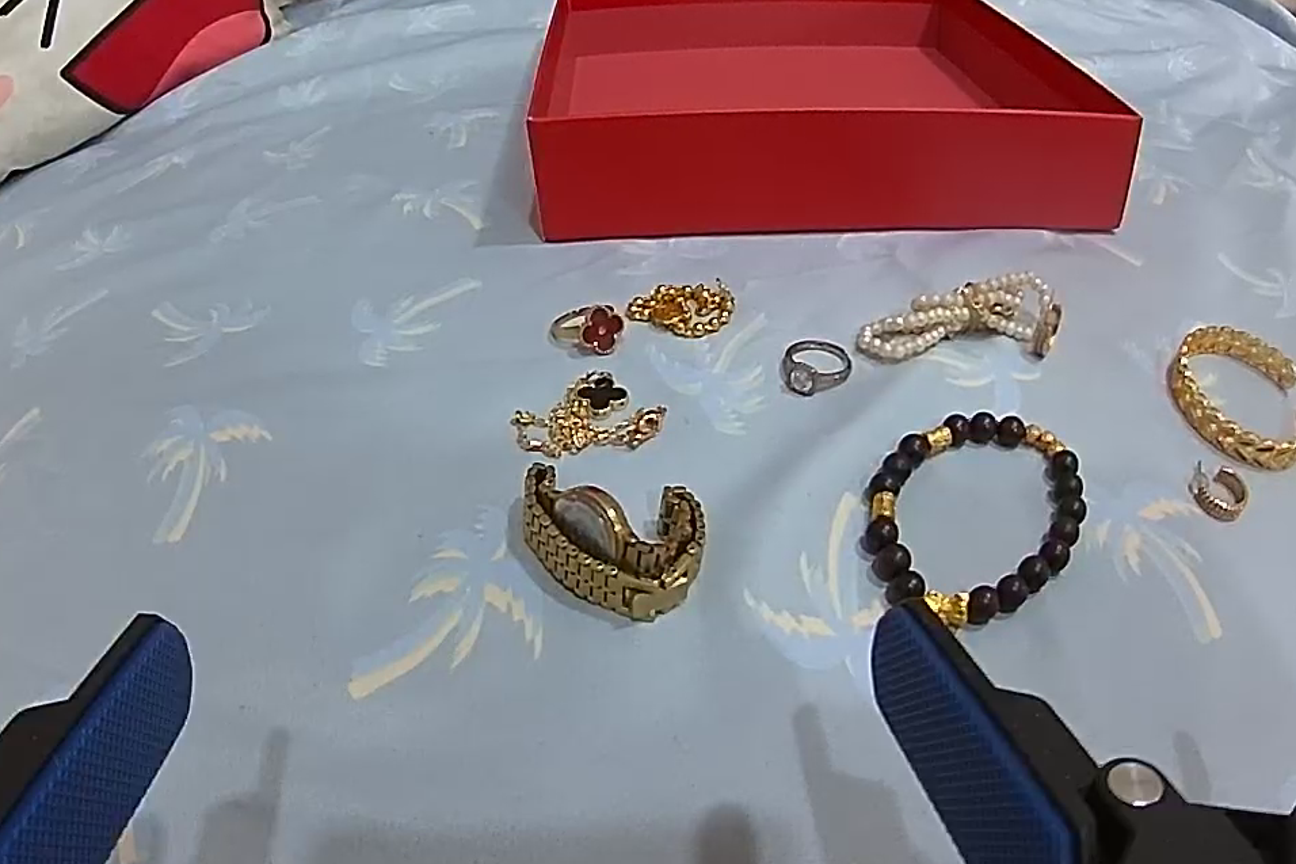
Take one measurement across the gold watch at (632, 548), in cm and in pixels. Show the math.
True size: about 4.1 cm
Opposite edges: (523, 531), (700, 560)
Apparent size = sqrt((700 - 523)^2 + (560 - 531)^2) = 179 px
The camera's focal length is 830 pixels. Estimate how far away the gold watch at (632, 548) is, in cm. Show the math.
Distance from the camera = focal length * true size / apparent size = 830 * 4.1 / 179 = 19.0 cm
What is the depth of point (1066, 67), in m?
0.298
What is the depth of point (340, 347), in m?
0.270
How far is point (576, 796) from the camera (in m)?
0.142
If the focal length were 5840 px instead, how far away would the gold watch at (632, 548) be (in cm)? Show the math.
Distance from the camera = focal length * true size / apparent size = 5840 * 4.1 / 179 = 133.8 cm
